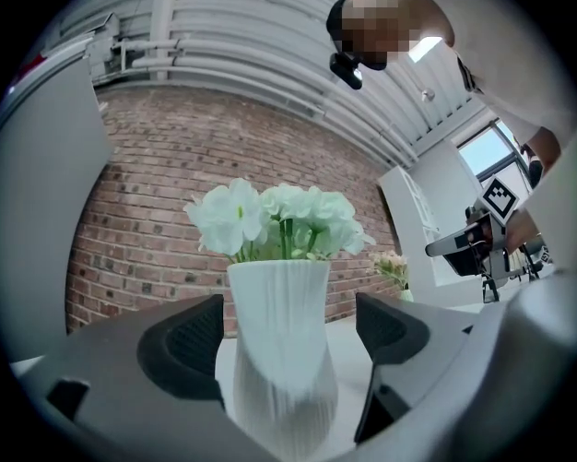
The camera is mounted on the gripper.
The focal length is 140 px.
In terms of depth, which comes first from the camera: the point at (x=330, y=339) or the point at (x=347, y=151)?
the point at (x=330, y=339)
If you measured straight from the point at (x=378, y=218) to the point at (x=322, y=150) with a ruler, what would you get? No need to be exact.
32 inches
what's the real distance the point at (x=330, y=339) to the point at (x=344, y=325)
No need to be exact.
6 inches
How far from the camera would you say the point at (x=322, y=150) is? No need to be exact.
44 inches
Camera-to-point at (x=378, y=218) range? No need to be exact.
45 inches
